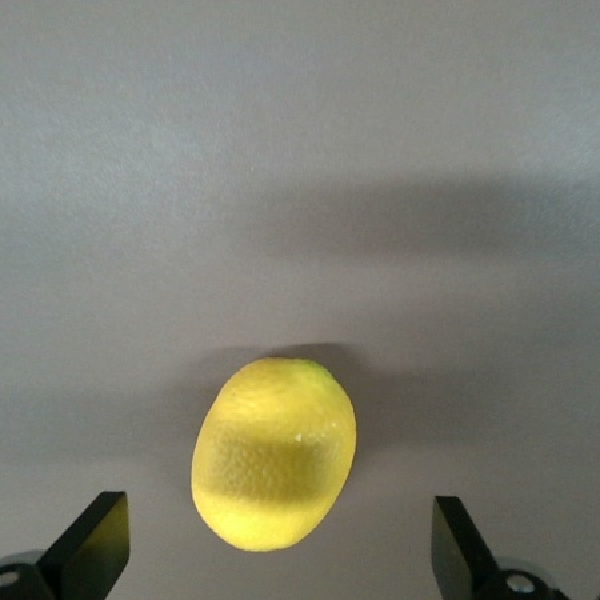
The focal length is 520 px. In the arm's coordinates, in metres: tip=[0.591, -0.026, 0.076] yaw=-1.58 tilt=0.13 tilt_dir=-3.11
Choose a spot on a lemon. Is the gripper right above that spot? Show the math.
Lemon: pixel (275, 447)
Where the gripper would land: (284, 486)
Error right in the picture ≈ -0.003 m
Error up in the picture ≈ 0.014 m
Picture right, in the arm's axes = (cos(yaw), sin(yaw)) = (cos(-1.58), sin(-1.58)) = (-0.009, -1.000)
Picture up, in the arm's axes = (-sin(yaw), cos(yaw)) = (1.000, -0.009)
Move = error right · picture right + error up · picture up = -0.003 · (-0.009, -1.000) + 0.014 · (1.000, -0.009) = (0.014, 0.003) m
New position = tip + move = (0.591, -0.026) + (0.014, 0.003) = (0.605, -0.023) m
Length of the move = √(0.014² + 0.003²) = 0.014 m
Lined up (within 0.02 m)? 0.014 < 0.02, so yes
